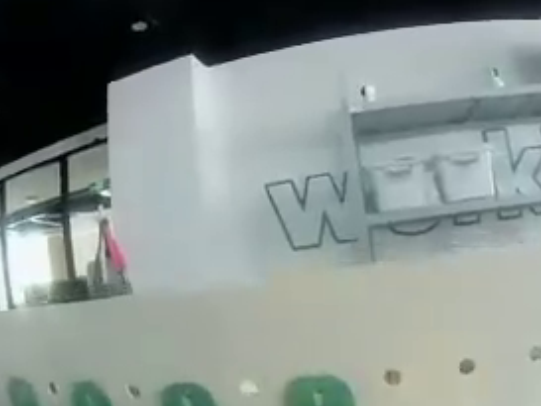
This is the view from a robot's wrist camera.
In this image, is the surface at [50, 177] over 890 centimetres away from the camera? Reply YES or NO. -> NO
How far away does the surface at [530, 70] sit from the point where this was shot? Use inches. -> Depth: 93.2 inches.
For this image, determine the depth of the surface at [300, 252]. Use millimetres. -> Depth: 2708 millimetres.
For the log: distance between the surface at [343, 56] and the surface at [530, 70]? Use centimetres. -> About 129.8 centimetres, straight-line.
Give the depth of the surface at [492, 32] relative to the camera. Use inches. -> Around 97.0 inches.
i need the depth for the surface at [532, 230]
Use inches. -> It's 90.1 inches away.
